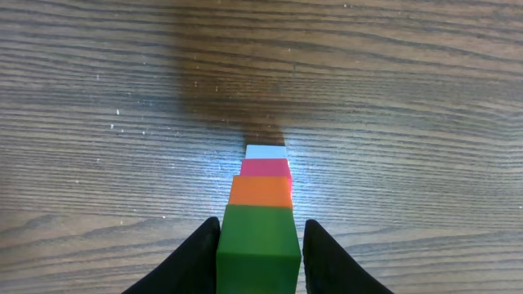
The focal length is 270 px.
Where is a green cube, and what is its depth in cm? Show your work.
Pixel: (258, 256)
Edge pixels: (217, 249), (299, 249)
Size in the image = 299 - 217 = 82 px
True size ≈ 2.4 cm
Distance from the camera = focal length * true size / size in the image = 270 * 2.4 / 82 = 7.9 cm
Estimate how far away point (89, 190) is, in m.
0.191
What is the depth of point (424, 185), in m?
0.191
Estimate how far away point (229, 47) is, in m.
0.160
